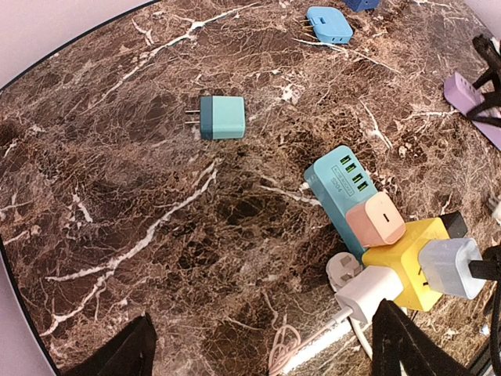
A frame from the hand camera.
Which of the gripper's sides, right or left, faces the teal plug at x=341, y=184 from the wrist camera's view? right
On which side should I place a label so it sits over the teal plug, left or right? right
